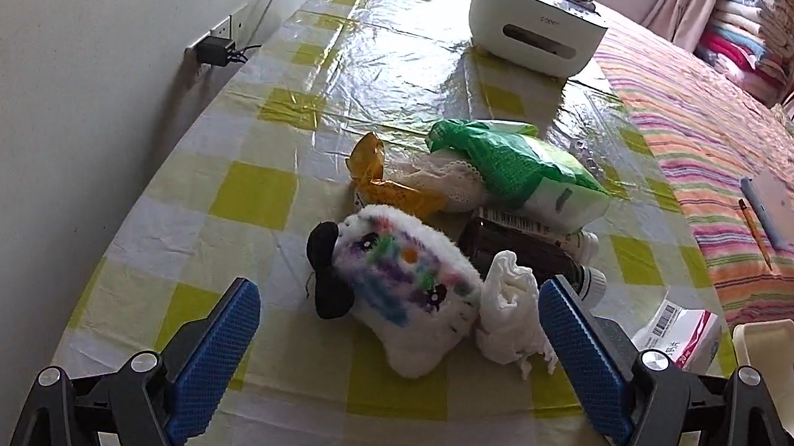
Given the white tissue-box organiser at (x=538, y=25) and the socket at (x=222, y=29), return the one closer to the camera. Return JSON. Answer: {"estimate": "white tissue-box organiser"}
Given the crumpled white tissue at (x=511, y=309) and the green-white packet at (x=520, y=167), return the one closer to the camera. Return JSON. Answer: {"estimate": "crumpled white tissue"}
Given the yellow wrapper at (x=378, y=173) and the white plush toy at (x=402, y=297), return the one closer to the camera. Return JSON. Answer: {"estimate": "white plush toy"}
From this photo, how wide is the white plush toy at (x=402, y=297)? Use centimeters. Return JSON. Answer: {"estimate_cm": 6.6}
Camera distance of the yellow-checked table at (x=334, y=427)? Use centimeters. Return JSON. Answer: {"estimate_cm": 16.9}
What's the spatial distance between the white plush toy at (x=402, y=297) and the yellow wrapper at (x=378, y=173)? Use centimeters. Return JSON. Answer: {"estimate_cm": 8.6}
